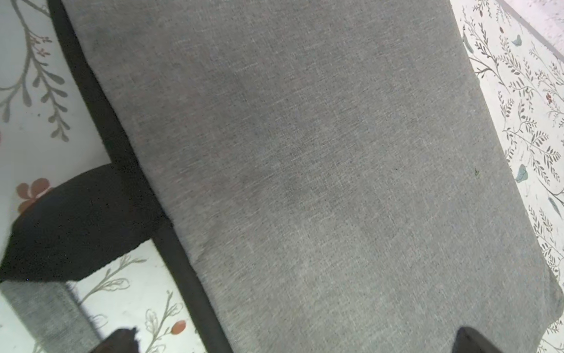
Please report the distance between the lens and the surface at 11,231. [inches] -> 5.9in
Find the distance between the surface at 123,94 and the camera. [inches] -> 5.7in
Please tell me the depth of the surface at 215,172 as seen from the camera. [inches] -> 6.1in
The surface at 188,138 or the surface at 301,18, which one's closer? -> the surface at 188,138
